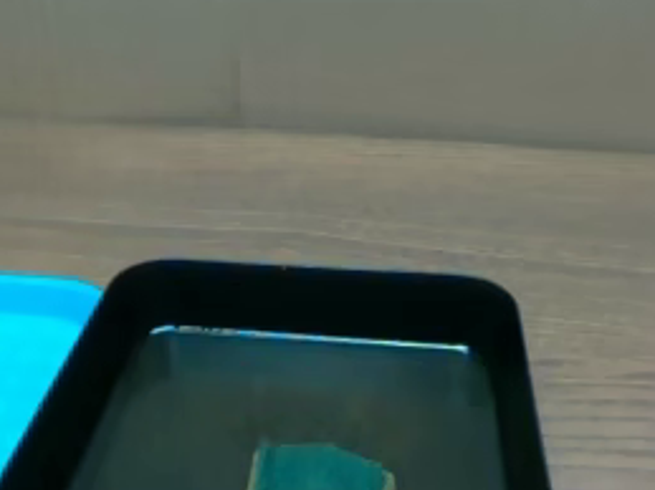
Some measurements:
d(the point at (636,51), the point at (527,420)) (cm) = 35.5
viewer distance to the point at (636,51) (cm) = 57.5
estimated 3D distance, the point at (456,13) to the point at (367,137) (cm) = 11.5
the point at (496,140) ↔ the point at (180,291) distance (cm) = 31.6
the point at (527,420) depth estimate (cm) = 32.3
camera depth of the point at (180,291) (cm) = 40.3
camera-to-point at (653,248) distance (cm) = 49.2
